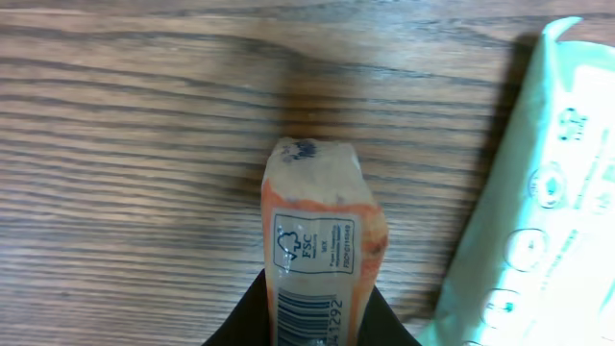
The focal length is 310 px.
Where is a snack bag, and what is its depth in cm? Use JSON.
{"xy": [325, 231], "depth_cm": 6.2}
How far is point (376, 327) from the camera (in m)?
0.062
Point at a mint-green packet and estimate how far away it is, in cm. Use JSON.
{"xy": [528, 288], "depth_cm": 8.9}
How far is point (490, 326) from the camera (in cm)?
9.1
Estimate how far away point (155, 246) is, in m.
0.121
